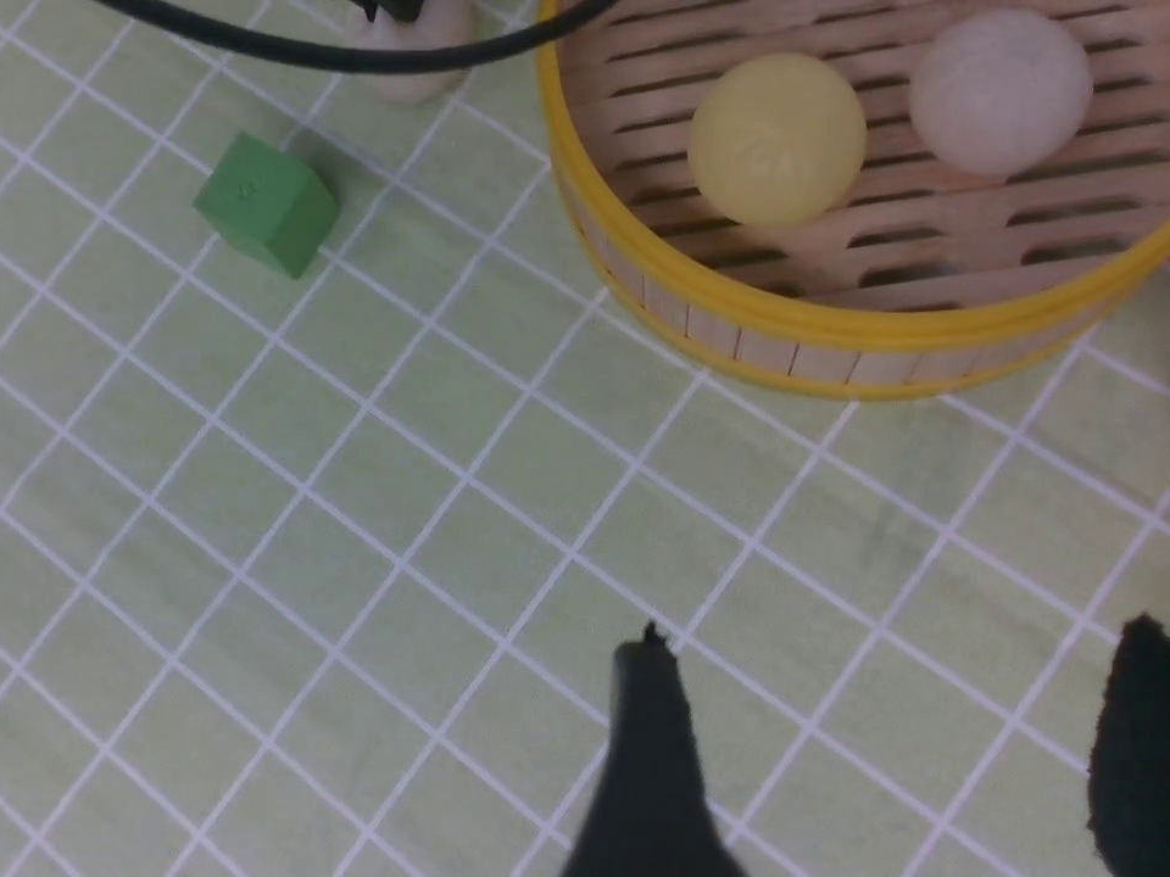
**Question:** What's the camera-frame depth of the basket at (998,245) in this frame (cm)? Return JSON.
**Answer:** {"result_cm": 35.6}

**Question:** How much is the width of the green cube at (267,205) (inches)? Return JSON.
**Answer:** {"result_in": 1.9}

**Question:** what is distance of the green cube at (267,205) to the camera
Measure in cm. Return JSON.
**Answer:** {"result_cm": 40.5}

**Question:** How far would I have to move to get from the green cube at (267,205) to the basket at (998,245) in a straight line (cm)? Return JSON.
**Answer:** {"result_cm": 24.9}

